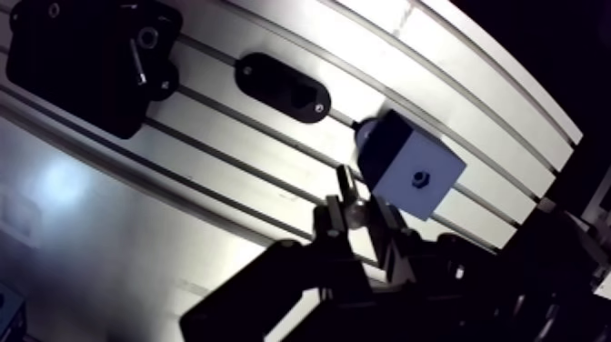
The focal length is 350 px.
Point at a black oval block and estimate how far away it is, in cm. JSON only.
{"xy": [282, 86], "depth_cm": 33.7}
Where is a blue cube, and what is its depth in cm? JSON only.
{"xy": [414, 169], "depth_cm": 31.6}
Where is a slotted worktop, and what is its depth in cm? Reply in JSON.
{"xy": [227, 173], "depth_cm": 39.0}
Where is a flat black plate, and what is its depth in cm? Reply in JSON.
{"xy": [77, 68], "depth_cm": 31.6}
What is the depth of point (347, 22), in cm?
31.9
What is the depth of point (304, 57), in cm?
33.6
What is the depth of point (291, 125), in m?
0.368
